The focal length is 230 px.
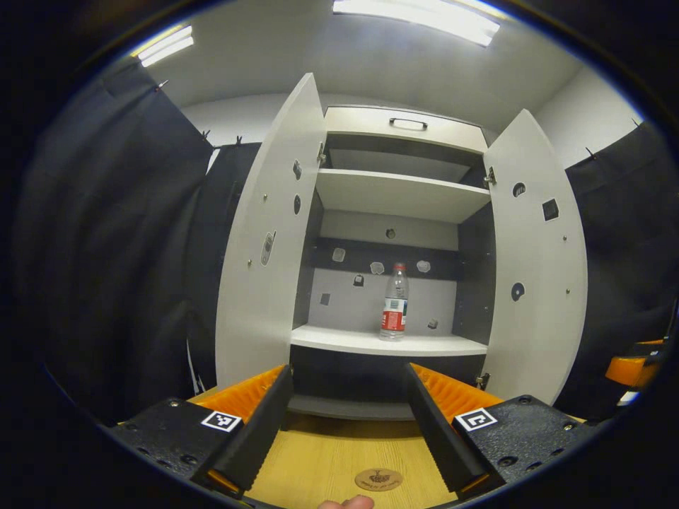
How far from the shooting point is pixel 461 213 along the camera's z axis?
0.64m

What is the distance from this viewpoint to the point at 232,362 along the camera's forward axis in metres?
0.22

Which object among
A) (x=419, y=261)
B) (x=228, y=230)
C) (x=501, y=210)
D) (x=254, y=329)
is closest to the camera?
(x=254, y=329)

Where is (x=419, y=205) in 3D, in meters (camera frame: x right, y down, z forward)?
(0.243, -0.172, 0.644)

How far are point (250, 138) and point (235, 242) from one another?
1.35 meters

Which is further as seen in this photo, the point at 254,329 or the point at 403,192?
the point at 403,192

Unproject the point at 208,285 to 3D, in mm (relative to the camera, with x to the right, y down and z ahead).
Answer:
(-591, 156, 886)

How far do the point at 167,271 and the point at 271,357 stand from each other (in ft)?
2.41

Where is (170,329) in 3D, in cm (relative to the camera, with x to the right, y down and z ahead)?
(-71.3, 34.6, 70.0)

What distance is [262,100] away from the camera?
1.32 metres

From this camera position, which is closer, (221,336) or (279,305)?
(221,336)

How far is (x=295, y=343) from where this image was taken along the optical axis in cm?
45.6

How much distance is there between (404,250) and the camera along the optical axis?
746 millimetres

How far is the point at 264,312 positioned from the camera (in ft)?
1.04

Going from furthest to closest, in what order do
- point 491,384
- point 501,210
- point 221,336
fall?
point 501,210, point 491,384, point 221,336

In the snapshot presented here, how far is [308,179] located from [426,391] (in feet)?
1.55

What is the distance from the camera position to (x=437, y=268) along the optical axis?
72.6 centimetres

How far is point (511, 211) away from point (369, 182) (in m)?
0.36

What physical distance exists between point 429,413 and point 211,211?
1.17m

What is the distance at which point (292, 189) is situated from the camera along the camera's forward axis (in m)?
0.38

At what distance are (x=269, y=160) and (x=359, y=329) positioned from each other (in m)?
0.63

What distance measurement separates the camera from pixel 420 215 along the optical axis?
71.5cm

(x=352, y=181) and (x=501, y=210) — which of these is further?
(x=352, y=181)
